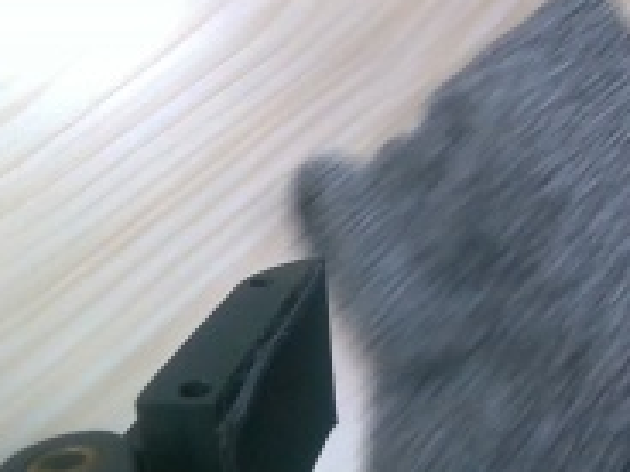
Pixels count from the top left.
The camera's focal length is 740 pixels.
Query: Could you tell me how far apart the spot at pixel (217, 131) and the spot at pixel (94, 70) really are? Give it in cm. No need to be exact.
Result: 4 cm
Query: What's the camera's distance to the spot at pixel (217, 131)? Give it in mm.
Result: 207 mm
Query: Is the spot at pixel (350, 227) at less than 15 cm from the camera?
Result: no
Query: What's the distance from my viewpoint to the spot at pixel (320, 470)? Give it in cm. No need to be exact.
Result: 16 cm
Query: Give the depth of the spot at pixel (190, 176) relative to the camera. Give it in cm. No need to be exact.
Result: 20 cm
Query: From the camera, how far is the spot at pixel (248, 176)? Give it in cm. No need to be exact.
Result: 20 cm
